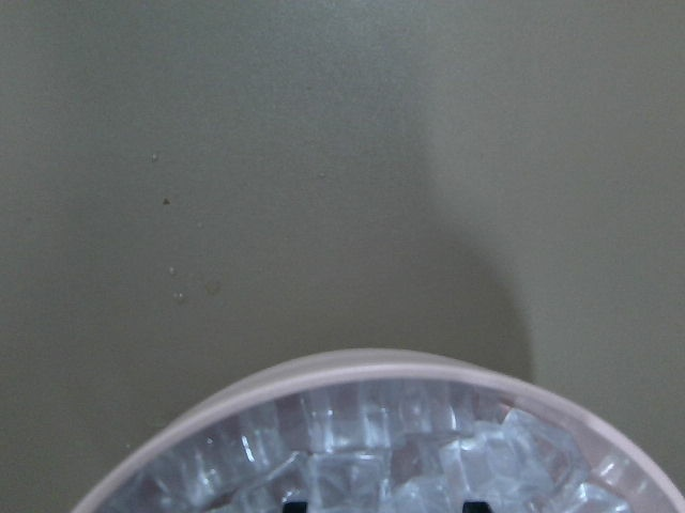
### As seen in the photo, which lies farther from the camera: the point at 69,191 or the point at 550,421?
the point at 69,191

### how far is the point at 550,421 from the point at 41,324 in real life
(Unit: cm) A rough figure will do.
20 centimeters

### Is the distance from the camera to the point at 260,202 smaller than the distance from the camera to the point at 404,470? Yes or no?
no

### I'd like the distance from the camera to the point at 652,117. (Unit: cm) A rough figure will do.
22 centimeters

### At what distance from the camera does the point at 41,324 appear? (Unit: cm) A rough figure will do.
20 centimeters

### How far apart are the point at 652,117 and the point at 69,191 in real space, point to point? (Unit: cm) A rough figure will do.
25 centimeters

